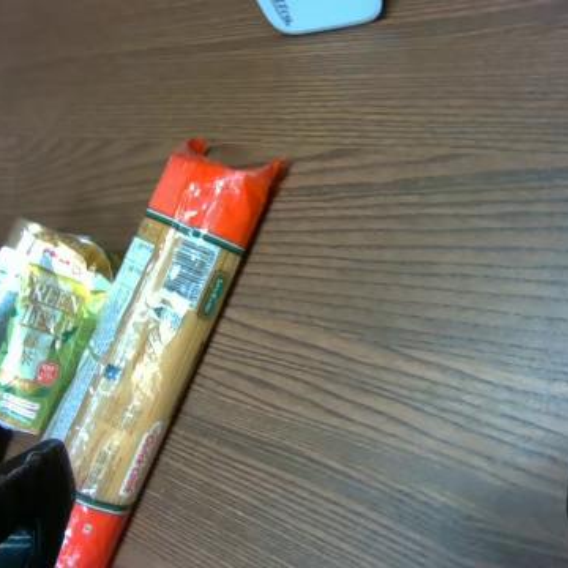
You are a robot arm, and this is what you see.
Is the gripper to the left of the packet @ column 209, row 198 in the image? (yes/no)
No.
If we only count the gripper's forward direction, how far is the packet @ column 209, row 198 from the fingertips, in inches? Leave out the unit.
9.9
